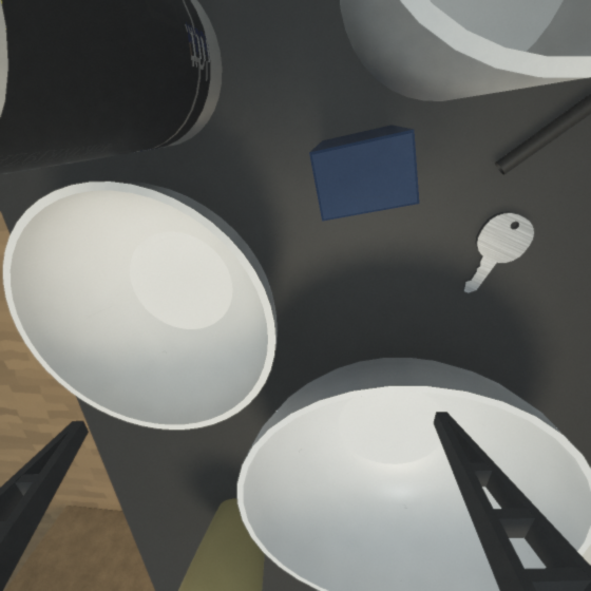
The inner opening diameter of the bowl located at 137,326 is 5 inches.
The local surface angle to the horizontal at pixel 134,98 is 90 deg.
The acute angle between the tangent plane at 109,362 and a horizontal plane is 61 deg.
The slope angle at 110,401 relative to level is 85 deg.
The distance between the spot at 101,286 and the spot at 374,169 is 6 inches.
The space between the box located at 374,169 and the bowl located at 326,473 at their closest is 3 inches.
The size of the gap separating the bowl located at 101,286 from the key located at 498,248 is 4 inches.
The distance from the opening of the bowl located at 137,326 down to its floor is 2 inches.
